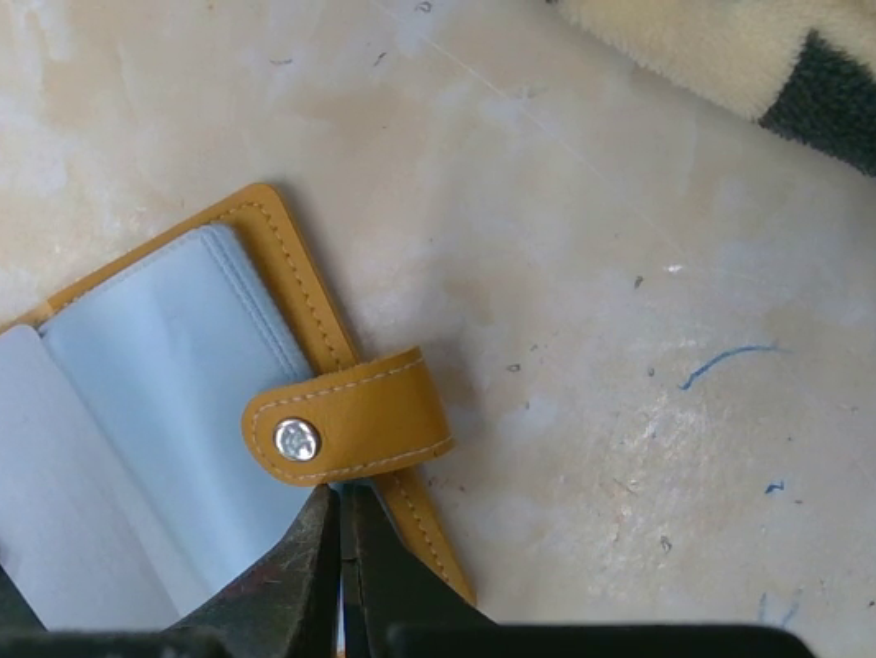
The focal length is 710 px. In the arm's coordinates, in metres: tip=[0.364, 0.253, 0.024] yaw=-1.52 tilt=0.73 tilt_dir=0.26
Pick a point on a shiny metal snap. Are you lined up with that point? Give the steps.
Shiny metal snap: pixel (298, 440)
Going straight down, the gripper lands at: (351, 487)
Gap right in the picture ≈ -0.006 m
Gap up in the picture ≈ 0.013 m
Picture right, in the arm's axes = (cos(yaw), sin(yaw)) = (cos(-1.52), sin(-1.52)) = (0.051, -0.999)
Picture up, in the arm's axes = (-sin(yaw), cos(yaw)) = (0.999, 0.051)
Move = gap right · picture right + gap up · picture up = -0.006 · (0.051, -0.999) + 0.013 · (0.999, 0.051) = (0.013, 0.007) m
Goal = tip + move = (0.364, 0.253) + (0.013, 0.007) = (0.377, 0.260) m
Distance to move = √(0.013² + 0.007²) = 0.015 m
Lined up (within 0.02 m)? 0.015 < 0.02, so yes
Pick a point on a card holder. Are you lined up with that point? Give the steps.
Card holder: pixel (395, 395)
Going straight down, the gripper lands at: (351, 487)
Gap right in the picture ≈ 0.012 m
Gap up in the picture ≈ 0.023 m
Picture right, in the arm's axes = (cos(yaw), sin(yaw)) = (cos(-1.52), sin(-1.52)) = (0.051, -0.999)
Picture up, in the arm's axes = (-sin(yaw), cos(yaw)) = (0.999, 0.051)
Move = gap right · picture right + gap up · picture up = 0.012 · (0.051, -0.999) + 0.023 · (0.999, 0.051) = (0.024, -0.011) m
Goal = tip + move = (0.364, 0.253) + (0.024, -0.011) = (0.388, 0.242) m
Distance to move = √(0.024² + (-0.011)²) = 0.026 m
Lined up (within 0.02 m)? 0.026 ≥ 0.02, so no
